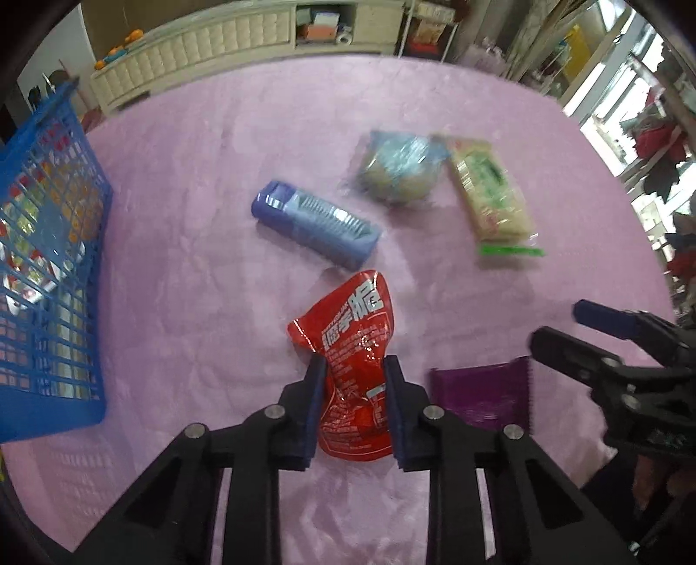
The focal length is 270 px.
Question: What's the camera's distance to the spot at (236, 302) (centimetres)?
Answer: 14.7 centimetres

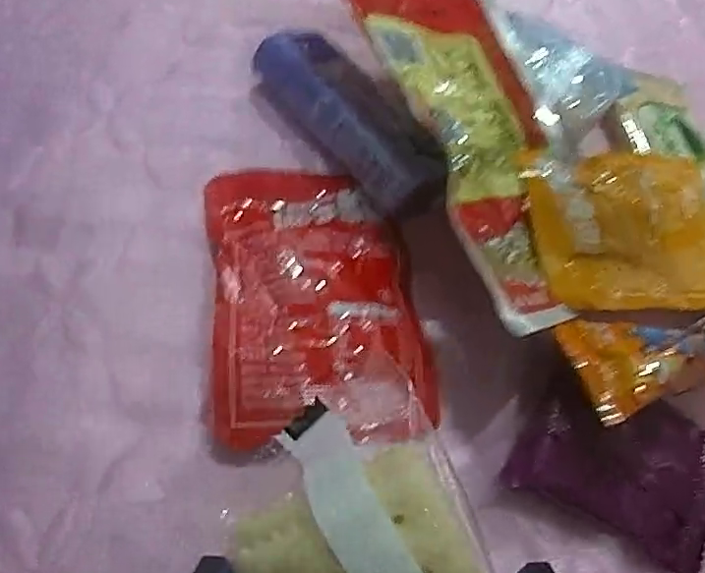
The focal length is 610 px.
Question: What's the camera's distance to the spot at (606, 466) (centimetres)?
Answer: 14.9 centimetres

